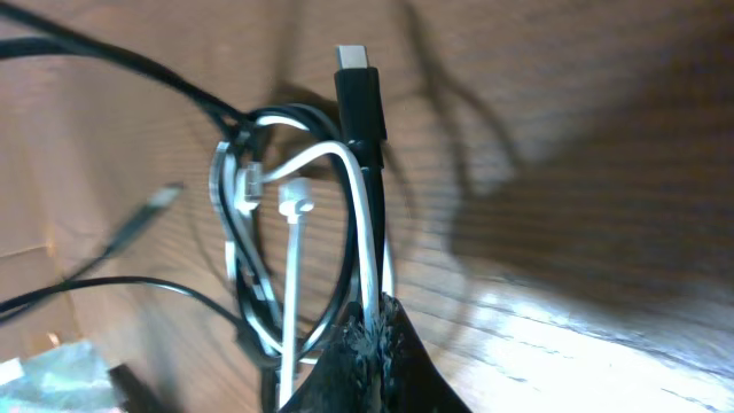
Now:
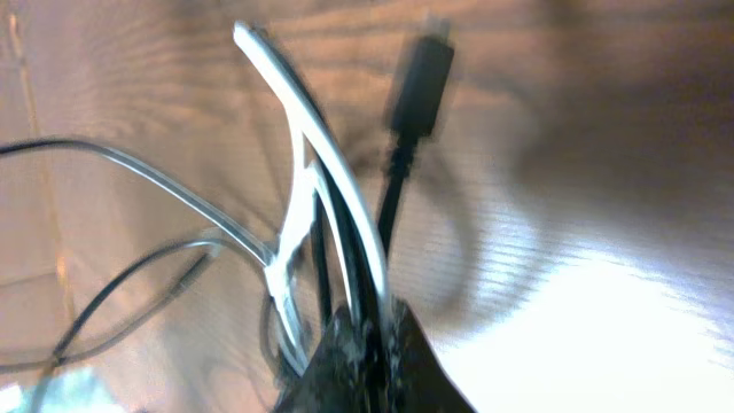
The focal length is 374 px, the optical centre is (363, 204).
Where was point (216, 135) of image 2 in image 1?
[113, 23]
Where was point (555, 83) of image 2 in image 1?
out of view
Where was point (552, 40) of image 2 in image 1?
out of view
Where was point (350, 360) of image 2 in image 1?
on the gripper
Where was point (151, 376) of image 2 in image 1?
[121, 318]
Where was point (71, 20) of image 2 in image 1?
out of view
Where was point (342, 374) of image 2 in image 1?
on the gripper
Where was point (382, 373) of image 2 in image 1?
on the gripper
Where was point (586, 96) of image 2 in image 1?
out of view
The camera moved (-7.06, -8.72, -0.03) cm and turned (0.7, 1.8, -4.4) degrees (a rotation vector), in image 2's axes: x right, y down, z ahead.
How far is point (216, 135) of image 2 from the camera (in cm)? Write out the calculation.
Match in image 1: (113, 23)
Lens distortion: small
With the camera's turn undone = (113, 23) rotated by (-0.7, -1.8, 4.4) degrees = (112, 6)
Parallax in y = 6 - 135 = -129 px
Pixels from centre = 6 - 204 = -198 px
Depth = (focal length * move down - pixels from centre * move ahead) / parallax = (374 * (-8.72) - (-198) * (-0.03)) / (-129) = (-3261.28 - 5.94) / (-129) = -3267.22 / (-129) = 25.3 cm
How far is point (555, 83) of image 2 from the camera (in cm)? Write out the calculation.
Match in image 1: out of view, so can't triangulate
Depth: about 10.9 cm
